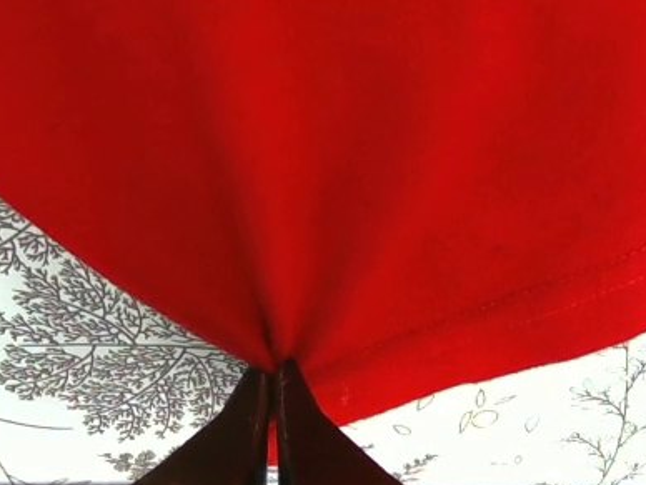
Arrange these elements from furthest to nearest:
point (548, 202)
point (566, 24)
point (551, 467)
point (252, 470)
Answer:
point (551, 467)
point (548, 202)
point (566, 24)
point (252, 470)

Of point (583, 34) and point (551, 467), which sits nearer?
point (583, 34)

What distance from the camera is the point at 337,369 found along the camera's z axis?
0.15 meters

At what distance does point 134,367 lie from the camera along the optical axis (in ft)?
0.47

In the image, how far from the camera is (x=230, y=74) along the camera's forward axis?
100 millimetres

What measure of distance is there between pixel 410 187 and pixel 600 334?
6.3cm

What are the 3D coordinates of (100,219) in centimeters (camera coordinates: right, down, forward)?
(-4.0, -0.4, 11.5)

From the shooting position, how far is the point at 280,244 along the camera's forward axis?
0.396 ft

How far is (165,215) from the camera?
0.381 ft

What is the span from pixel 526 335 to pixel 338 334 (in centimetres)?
4.3

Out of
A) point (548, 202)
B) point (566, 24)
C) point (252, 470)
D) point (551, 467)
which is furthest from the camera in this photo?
point (551, 467)

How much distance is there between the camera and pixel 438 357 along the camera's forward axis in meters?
0.15

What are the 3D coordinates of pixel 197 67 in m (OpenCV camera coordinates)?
(-0.019, -0.026, 0.099)

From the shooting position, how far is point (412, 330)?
0.14 metres

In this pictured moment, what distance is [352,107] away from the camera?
10.7 centimetres

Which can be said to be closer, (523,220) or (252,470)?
(252,470)

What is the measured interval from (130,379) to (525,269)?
0.09m

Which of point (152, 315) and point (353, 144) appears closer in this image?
point (353, 144)

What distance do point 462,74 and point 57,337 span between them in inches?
3.74

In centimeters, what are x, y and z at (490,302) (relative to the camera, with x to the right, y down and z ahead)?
(3.6, 1.3, 14.3)

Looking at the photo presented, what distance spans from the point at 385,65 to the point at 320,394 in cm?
7.9

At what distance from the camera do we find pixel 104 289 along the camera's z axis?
12.7 centimetres
